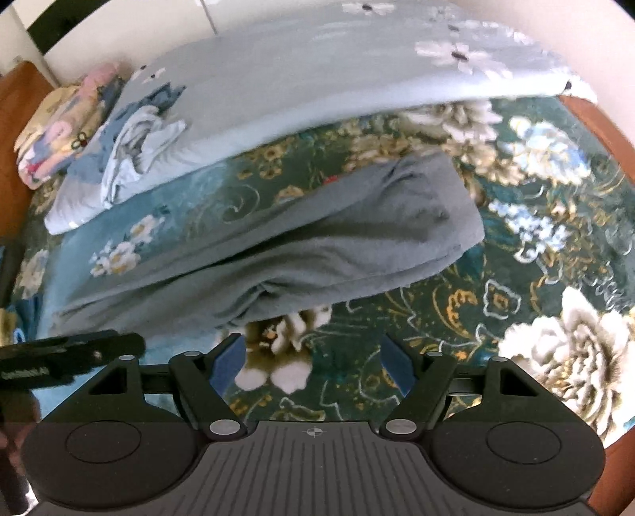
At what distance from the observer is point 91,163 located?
645mm

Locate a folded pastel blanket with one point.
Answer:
[59, 123]

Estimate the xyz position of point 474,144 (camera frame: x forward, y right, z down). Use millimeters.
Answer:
(435, 283, -225)

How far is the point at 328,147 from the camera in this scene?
50.1cm

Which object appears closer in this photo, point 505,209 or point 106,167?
point 505,209

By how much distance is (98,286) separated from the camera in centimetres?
50.0

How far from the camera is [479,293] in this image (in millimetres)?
325

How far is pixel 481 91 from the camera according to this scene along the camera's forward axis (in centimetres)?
46.3

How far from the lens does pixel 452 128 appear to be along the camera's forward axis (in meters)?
0.46

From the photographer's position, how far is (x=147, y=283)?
0.42 meters

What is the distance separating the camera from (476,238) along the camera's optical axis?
1.069 ft

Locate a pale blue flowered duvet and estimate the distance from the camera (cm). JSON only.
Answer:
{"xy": [337, 79], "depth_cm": 53.3}

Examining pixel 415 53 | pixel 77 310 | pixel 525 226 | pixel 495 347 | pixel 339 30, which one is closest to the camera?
pixel 495 347

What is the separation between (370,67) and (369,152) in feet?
0.84

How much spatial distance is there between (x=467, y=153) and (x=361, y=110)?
0.710ft

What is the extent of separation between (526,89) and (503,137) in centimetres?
20.2

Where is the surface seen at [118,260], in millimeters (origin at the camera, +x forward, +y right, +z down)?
(515, -401, -24)

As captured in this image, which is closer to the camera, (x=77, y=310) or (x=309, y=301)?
(x=309, y=301)

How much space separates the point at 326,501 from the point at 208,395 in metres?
0.04
